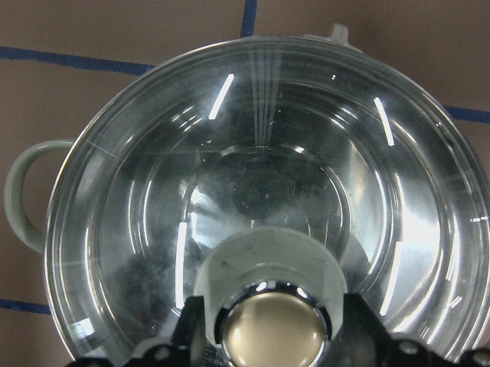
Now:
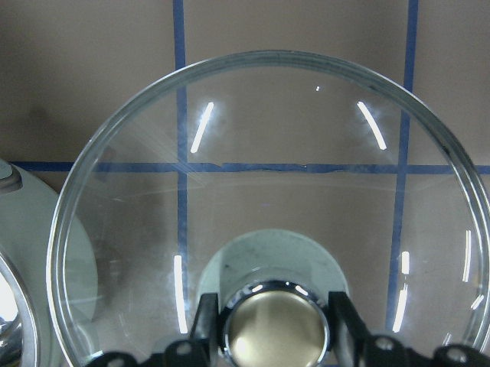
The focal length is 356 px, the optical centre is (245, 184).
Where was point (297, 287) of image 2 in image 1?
moved
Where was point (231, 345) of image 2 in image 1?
moved
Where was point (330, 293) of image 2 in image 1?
on the gripper
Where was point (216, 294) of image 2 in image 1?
moved
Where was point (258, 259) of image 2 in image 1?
moved
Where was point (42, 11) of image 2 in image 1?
out of view
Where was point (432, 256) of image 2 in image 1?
out of view
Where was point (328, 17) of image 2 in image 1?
out of view
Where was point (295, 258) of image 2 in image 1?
moved
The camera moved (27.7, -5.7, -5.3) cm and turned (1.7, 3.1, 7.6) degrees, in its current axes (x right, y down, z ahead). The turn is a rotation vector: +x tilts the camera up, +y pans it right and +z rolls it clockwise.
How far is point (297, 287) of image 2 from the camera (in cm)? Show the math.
In image 1: it moved, so can't triangulate
Depth by eye ≈ 14.0 cm
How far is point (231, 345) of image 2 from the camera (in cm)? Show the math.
In image 1: it moved, so can't triangulate
Depth by eye ≈ 13.6 cm
